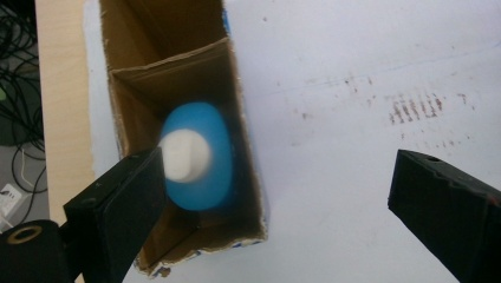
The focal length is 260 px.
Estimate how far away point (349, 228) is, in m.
0.33
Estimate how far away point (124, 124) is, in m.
0.20
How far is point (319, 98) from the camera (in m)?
0.35
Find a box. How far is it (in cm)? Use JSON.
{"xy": [171, 24], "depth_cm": 30.5}
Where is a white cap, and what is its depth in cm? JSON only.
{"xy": [187, 153], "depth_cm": 14.8}
